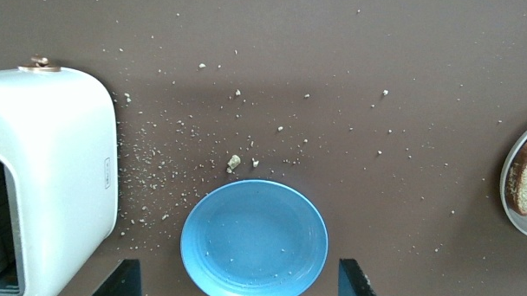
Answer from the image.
Operator: Does the blue plate @ (255, 244) appear to the left or to the right of the white toaster @ (43, 178) in the frame? Format: JSON
Robot: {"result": "right"}
Operator: Thinking about the blue plate @ (255, 244), would the white toaster @ (43, 178) need to go farther away from the camera or closer to the camera to end up in the same spot? Format: JSON
Robot: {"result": "farther"}
Operator: Which way in the image, up or down, should the robot move the white toaster @ (43, 178) to put it at the blue plate @ (255, 244)? Format: JSON
Robot: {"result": "down"}
